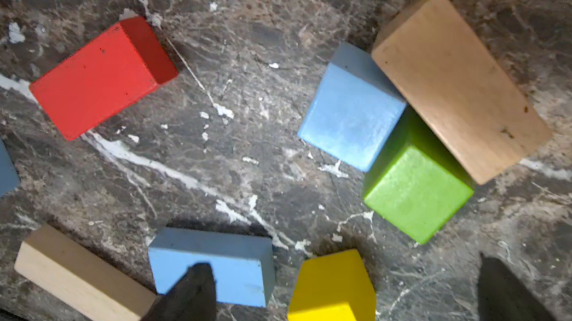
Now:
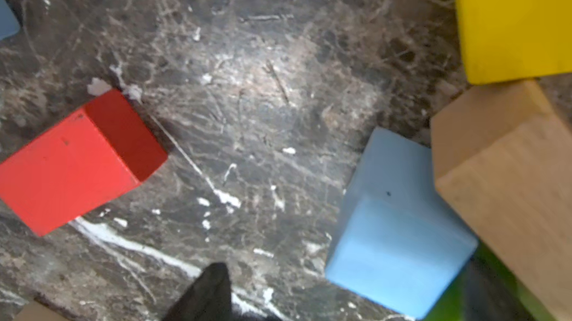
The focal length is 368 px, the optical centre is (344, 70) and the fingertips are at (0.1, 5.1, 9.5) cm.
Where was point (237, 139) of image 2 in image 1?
[234, 57]
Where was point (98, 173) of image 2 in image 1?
[126, 76]
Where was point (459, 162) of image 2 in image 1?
[387, 36]
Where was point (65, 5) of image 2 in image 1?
out of view
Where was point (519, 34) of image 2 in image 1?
out of view
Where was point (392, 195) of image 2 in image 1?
[348, 68]
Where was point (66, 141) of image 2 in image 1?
[103, 50]
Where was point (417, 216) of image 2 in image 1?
[365, 82]
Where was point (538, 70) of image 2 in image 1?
out of view
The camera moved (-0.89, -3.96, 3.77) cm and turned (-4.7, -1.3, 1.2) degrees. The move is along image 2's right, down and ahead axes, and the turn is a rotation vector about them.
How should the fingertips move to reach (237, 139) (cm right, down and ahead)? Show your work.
Match in image 1: (234, 57)
Lens distortion: small
With the camera's turn undone = (234, 57) rotated by (4.7, 1.3, -1.2) degrees = (242, 29)
Shift in y = 29 − 139 = -110 px
Pixels from centre = 29 − 70 = -41 px
Depth = (focal length × move down − pixels from centre × move ahead) ÷ shift = (368 × (-3.96) − (-41) × 3.77) ÷ (-110) = (-1457.28 − (-154.57)) ÷ (-110) = -1302.71 ÷ (-110) = 11.8 cm
Right of the camera ≈ -3.5 cm
Down from the camera ≈ 2.0 cm
Offset = (right, down, depth) − fingertips = (-3.5, 2.0, 11.8) − (0.1, 5.1, 9.5) = (-3.6, -3.1, 2.3) cm
If I closed now, would that point be between the fingertips? no
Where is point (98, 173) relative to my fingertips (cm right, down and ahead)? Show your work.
Match in image 1: (126, 76)
Lens distortion: small
With the camera's turn undone = (126, 76) rotated by (4.7, 1.3, -1.2) degrees = (137, 50)
Shift in y = 50 − 173 = -123 px
Pixels from centre = 50 − 70 = -20 px
Depth = (focal length × move down − pixels from centre × move ahead) ÷ shift = (368 × (-3.96) − (-20) × 3.77) ÷ (-123) = (-1457.28 − (-75.4)) ÷ (-123) = -1381.88 ÷ (-123) = 11.2 cm
Right of the camera ≈ -7.5 cm
Down from the camera ≈ 2.9 cm
Offset = (right, down, depth) − fingertips = (-7.5, 2.9, 11.2) − (0.1, 5.1, 9.5) = (-7.6, -2.2, 1.7) cm
If I closed now, would that point be between the fingertips? no
